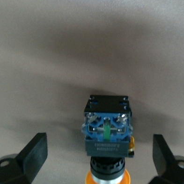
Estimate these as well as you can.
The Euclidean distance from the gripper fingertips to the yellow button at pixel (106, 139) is 0.035 m.
